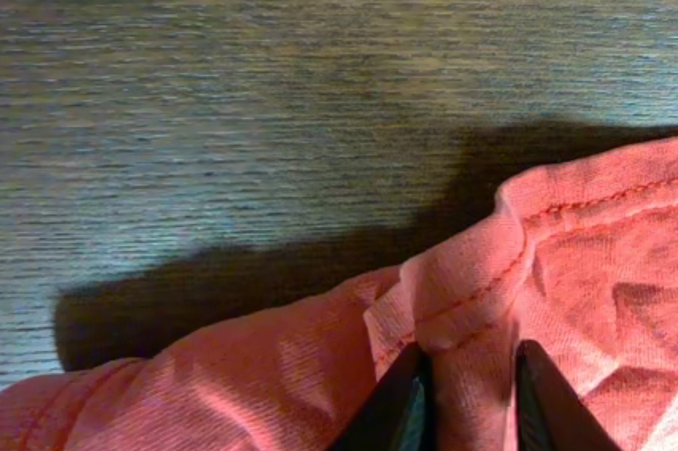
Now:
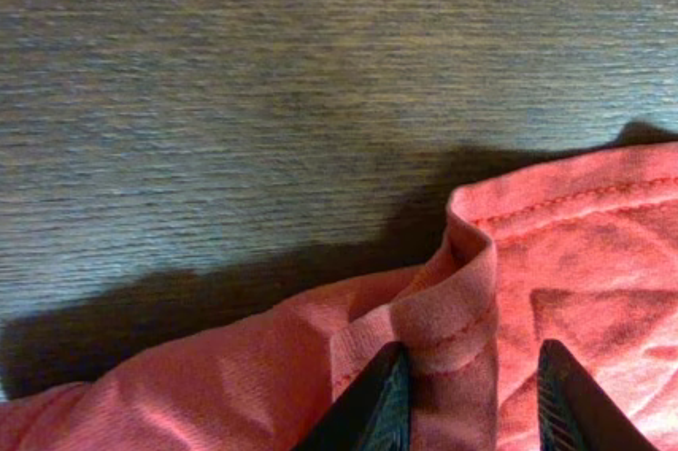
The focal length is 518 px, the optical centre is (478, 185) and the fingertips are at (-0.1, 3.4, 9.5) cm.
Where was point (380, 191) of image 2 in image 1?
[452, 168]
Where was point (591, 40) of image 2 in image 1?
out of view
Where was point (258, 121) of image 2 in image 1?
[325, 87]
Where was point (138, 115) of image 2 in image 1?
[199, 76]
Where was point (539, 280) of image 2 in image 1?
[623, 273]
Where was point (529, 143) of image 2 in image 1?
[620, 120]
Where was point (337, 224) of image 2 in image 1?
[404, 203]
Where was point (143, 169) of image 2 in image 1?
[203, 135]
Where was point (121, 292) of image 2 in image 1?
[177, 267]
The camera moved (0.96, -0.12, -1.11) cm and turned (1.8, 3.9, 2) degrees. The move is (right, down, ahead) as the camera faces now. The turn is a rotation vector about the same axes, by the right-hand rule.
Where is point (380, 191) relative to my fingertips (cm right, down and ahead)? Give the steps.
Match in image 1: (452, 168)
Lens distortion: small
With the camera's turn undone = (452, 168) rotated by (-1.8, -3.9, -2) degrees = (416, 186)
Shift in x = 416 - 380 = 36 px
Pixels from centre = 416 - 478 = -62 px
Depth = (focal length * move right - pixels from centre * move ahead) / shift = (518 * 0.96 - (-62) * (-1.11)) / 36 = (497.28 - 68.82) / 36 = 428.46 / 36 = 11.9 cm
Right of the camera = (x - centre x) * depth / focal length = (380 - 478) * 11.9 / 518 = -2.3 cm
Down from the camera = (y - centre y) * depth / focal length = (191 - 185) * 11.9 / 518 = 0.1 cm
From the fingertips = (right, down, depth) - fingertips = (-2.3, 0.1, 11.9) - (-0.1, 3.4, 9.5) = (-2.2, -3.3, 2.4) cm
If I closed now, would that point be between the fingertips? no
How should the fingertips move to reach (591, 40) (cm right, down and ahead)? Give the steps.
Match in image 1: out of view, so can't triangulate
Depth: about 11.4 cm
Right of the camera = (x - centre x) * depth / focal length = (591 - 478) * 11.4 / 518 = 2.5 cm
Down from the camera = (y - centre y) * depth / focal length = (40 - 185) * 11.4 / 518 = -3.2 cm
From the fingertips = (right, down, depth) - fingertips = (2.5, -3.2, 11.4) - (-0.1, 3.4, 9.5) = (2.6, -6.6, 1.9) cm
If I closed now, would that point be between the fingertips? no
